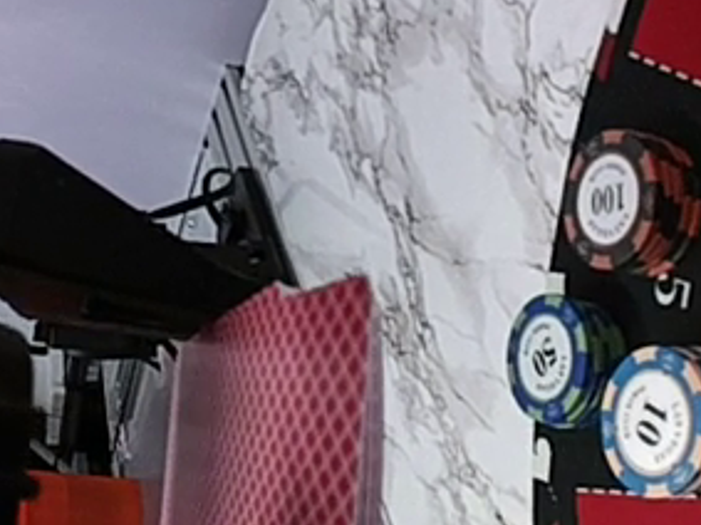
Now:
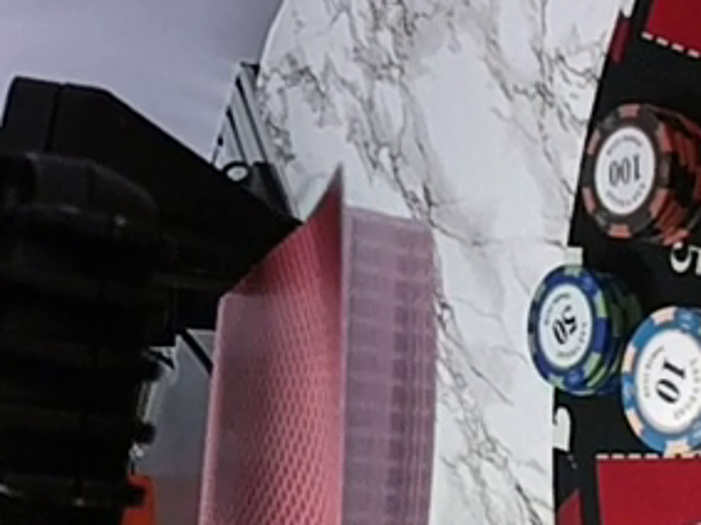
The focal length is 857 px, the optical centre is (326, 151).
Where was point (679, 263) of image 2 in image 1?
[664, 296]
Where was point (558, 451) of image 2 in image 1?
[538, 482]
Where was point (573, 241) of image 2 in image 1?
[555, 266]
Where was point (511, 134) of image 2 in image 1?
[493, 151]
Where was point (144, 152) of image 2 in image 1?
[83, 207]
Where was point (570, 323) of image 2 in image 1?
[550, 355]
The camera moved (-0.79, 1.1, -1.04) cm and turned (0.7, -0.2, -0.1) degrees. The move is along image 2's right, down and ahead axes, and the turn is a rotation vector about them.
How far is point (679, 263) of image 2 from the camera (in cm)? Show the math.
Same point in image 1: (664, 296)
Lens distortion: too large to triangulate
Depth by eye: about 24.1 cm
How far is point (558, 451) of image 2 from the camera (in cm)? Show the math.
Same point in image 1: (538, 482)
Lens distortion: too large to triangulate
Depth by eye: about 27.7 cm
